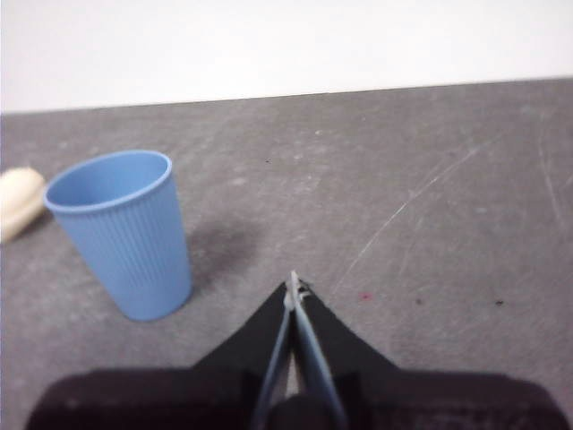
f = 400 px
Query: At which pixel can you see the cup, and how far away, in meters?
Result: [122, 229], 0.25 m
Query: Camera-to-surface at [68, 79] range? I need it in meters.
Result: 0.76
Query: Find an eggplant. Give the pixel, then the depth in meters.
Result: eggplant not found
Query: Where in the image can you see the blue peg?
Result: no blue peg in view
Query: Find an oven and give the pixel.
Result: no oven in view
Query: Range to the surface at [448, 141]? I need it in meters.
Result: 0.49
